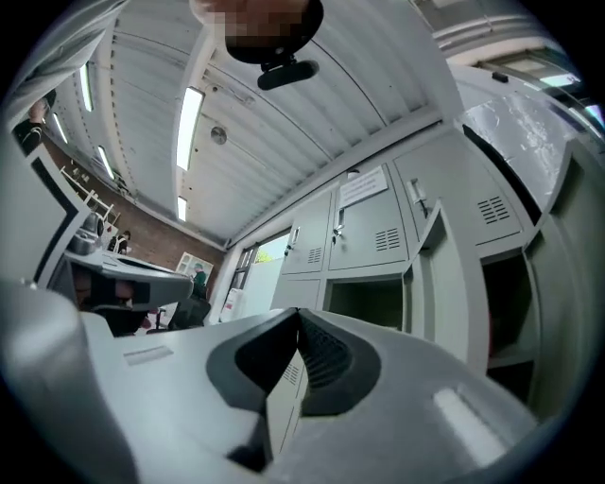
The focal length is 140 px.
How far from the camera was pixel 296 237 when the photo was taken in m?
0.746

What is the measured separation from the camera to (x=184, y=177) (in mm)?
2149

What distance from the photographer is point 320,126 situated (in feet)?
4.059

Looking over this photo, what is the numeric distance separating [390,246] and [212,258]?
4721 millimetres

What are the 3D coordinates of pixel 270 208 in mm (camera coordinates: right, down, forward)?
(-517, -547, 2509)

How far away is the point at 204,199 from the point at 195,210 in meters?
0.773

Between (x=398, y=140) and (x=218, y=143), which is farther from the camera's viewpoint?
(x=218, y=143)

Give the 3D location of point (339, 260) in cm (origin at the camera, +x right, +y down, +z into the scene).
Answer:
(13.5, 7.3, 46.3)

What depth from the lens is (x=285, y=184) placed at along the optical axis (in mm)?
2061

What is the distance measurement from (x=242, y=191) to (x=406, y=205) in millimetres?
2480

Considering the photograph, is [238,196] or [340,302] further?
[238,196]

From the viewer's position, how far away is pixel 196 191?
247.7 cm

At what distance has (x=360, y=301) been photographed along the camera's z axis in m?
0.520

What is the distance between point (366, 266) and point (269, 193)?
2.183 metres

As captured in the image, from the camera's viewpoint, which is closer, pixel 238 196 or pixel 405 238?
pixel 405 238

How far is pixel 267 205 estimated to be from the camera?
2.568 m

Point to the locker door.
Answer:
(432, 283)

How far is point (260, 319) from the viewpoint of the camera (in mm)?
82
